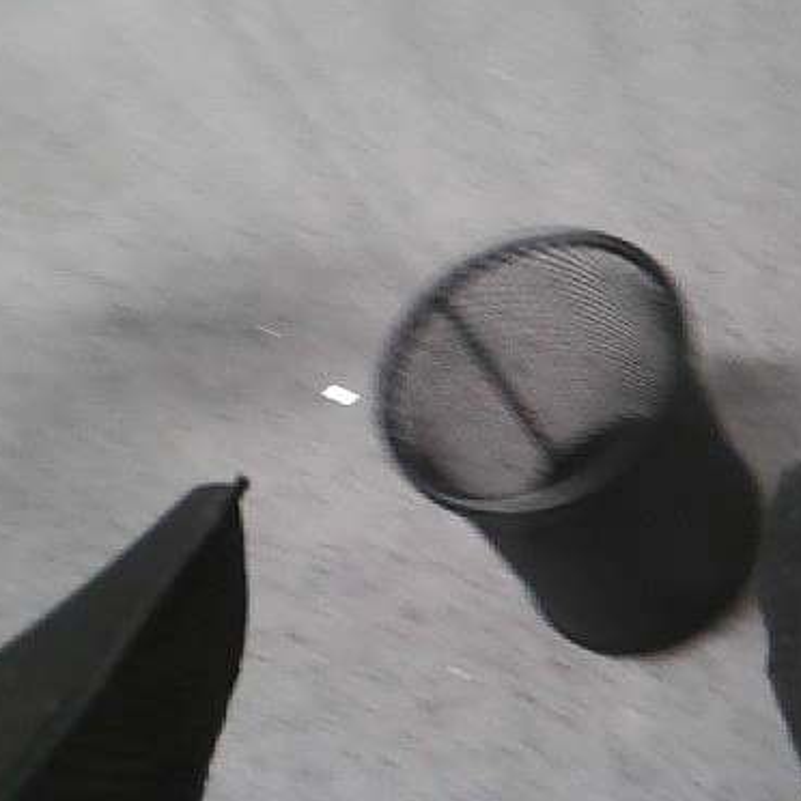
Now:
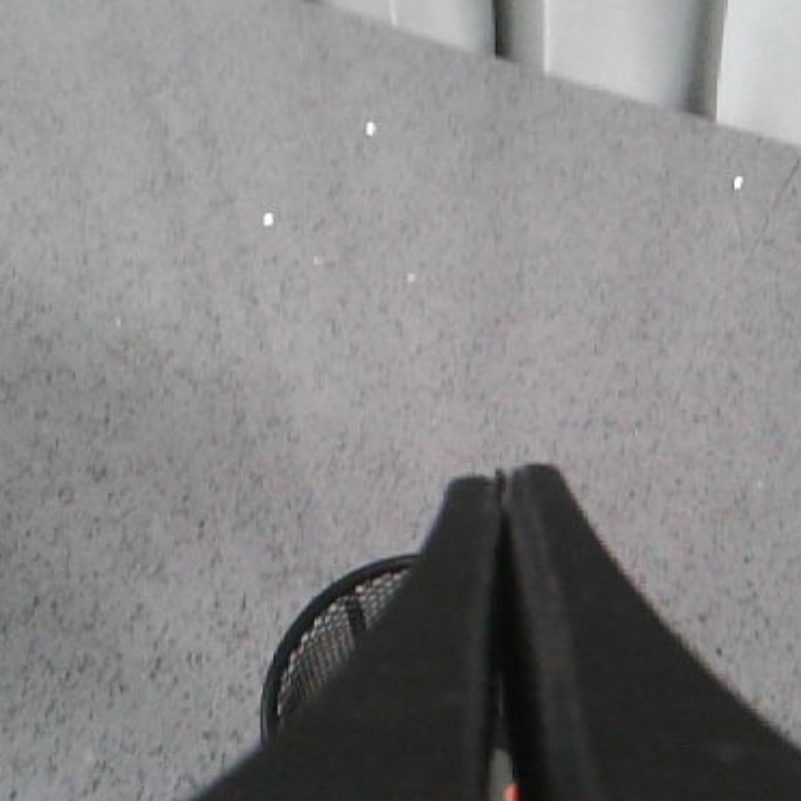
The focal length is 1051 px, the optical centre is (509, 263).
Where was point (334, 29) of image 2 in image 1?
out of view
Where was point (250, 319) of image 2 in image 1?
[360, 165]
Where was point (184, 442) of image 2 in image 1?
[325, 284]
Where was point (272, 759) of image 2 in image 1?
on the gripper
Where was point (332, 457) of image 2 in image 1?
[464, 250]
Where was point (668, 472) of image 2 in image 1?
out of view
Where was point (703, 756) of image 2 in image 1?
on the gripper
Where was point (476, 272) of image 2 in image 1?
[563, 46]
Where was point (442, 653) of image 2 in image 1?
on the gripper
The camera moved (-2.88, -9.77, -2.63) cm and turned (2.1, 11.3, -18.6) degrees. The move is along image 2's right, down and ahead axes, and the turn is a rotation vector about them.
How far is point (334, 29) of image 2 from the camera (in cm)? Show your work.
Same point in image 1: out of view, so can't triangulate
Estimated depth ≈ 72.7 cm
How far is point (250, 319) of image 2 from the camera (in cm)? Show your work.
Same point in image 1: (360, 165)
Lens distortion: small
With the camera's turn undone = (360, 165) rotated by (-2.1, -11.3, 18.6) degrees = (180, 121)
Shift in y = 121 - 319 = -198 px
Pixels from centre = 121 - 263 = -142 px
Depth = (focal length * move down - pixels from centre * move ahead) / shift = (1051 * (-9.77) - (-142) * (-2.63)) / (-198) = (-10268.27 - 373.46) / (-198) = -10641.73 / (-198) = 53.7 cm
